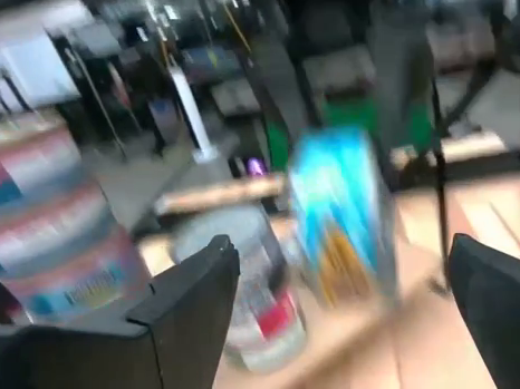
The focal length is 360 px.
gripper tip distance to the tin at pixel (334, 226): 3 centimetres
